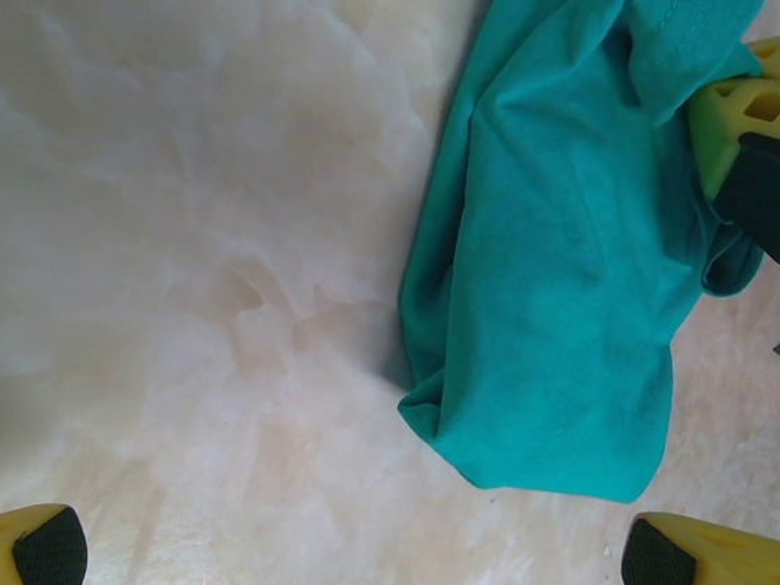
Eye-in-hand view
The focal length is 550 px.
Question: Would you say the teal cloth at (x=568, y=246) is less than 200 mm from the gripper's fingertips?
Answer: Yes.

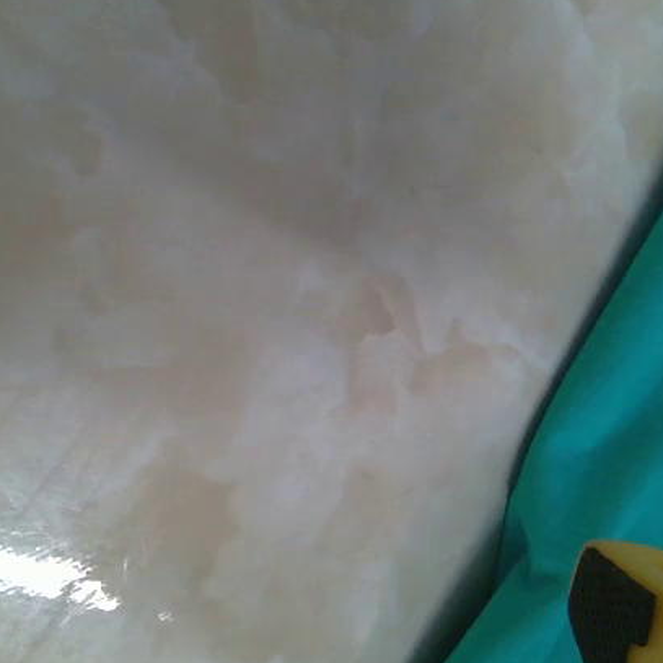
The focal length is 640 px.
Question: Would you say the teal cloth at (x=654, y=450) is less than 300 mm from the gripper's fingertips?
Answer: Yes.

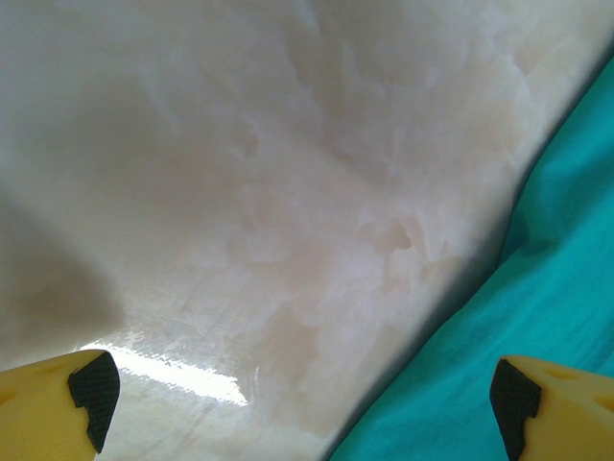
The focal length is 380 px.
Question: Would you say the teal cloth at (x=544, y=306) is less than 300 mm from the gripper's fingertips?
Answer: Yes.

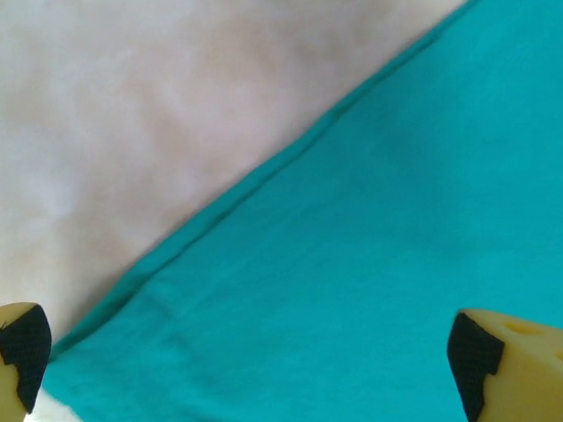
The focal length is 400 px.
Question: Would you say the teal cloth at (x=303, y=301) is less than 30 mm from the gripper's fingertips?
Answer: No.

